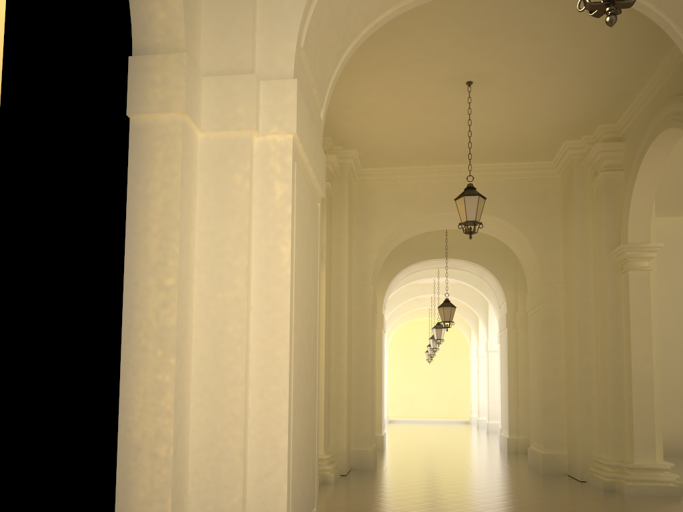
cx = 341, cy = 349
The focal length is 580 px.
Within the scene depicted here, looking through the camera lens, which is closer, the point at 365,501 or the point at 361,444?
the point at 365,501

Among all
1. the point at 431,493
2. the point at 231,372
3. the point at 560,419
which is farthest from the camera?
the point at 560,419

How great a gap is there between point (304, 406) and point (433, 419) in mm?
30366

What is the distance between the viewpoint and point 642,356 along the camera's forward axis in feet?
33.0

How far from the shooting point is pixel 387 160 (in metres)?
12.4

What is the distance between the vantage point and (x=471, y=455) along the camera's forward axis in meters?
15.9

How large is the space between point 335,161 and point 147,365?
327 inches

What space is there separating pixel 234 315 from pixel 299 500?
1572 mm

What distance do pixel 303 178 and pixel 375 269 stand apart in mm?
8665

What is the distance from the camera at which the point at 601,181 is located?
1089cm

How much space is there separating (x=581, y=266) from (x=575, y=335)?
134cm

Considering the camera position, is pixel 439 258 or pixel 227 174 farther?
pixel 439 258

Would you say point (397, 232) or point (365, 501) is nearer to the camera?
point (365, 501)

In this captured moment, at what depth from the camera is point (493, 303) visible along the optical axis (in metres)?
22.1

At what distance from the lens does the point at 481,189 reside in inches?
501

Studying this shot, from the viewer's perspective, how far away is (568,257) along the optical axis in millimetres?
11901

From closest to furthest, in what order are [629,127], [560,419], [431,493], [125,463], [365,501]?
[125,463] < [365,501] < [431,493] < [629,127] < [560,419]

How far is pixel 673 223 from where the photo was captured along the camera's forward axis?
16512 millimetres

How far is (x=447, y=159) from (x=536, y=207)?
2.19 meters

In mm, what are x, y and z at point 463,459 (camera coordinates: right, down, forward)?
(3062, 2782, 14695)

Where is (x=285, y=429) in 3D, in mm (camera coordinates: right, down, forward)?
(-405, 587, 4253)

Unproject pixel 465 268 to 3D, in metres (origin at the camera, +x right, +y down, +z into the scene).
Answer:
(3.83, -2.50, 18.09)

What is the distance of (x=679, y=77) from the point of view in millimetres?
8385
